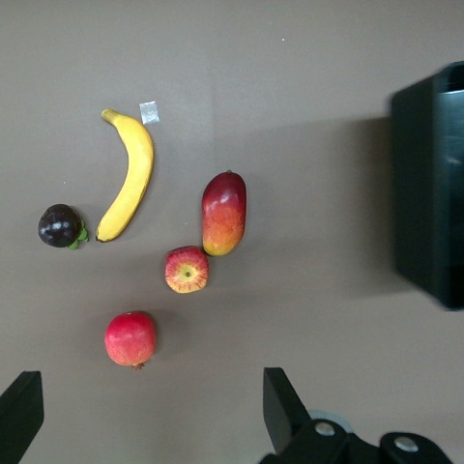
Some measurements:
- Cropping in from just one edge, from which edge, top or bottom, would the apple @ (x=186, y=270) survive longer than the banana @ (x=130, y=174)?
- Top
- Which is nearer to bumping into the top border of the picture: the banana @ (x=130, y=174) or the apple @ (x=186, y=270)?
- The banana
